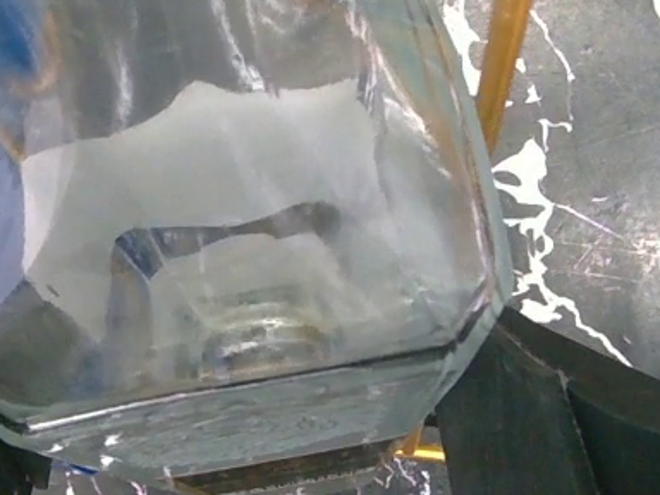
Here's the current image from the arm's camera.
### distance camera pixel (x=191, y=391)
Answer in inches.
3.6 in.

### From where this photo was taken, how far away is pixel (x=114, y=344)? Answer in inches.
3.5 in.

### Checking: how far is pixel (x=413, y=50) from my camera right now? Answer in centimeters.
9.3 cm.

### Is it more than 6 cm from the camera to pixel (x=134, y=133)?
Yes.

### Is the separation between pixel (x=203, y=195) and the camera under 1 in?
No.

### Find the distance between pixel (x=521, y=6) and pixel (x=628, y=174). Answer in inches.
6.7 in.

